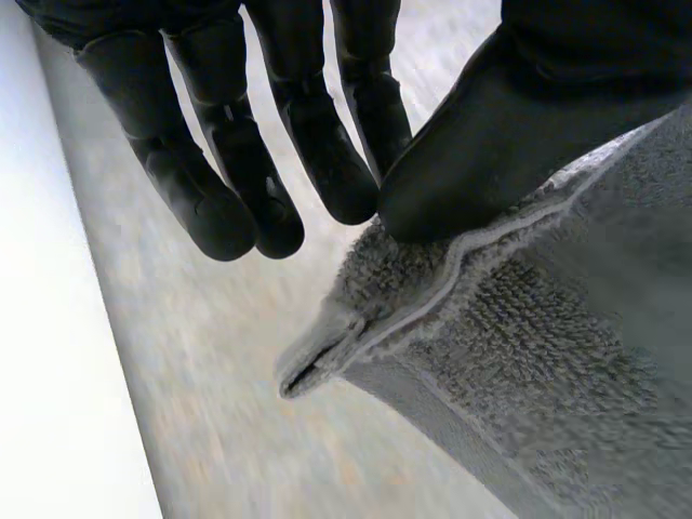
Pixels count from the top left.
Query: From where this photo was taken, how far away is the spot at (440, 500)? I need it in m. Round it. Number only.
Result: 0.56
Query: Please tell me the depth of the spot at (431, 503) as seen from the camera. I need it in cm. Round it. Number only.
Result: 57
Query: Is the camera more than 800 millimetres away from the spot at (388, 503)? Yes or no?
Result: No.
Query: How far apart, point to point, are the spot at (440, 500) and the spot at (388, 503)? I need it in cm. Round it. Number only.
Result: 7
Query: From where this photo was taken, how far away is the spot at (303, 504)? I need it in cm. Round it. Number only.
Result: 58
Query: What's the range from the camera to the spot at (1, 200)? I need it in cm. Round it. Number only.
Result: 61
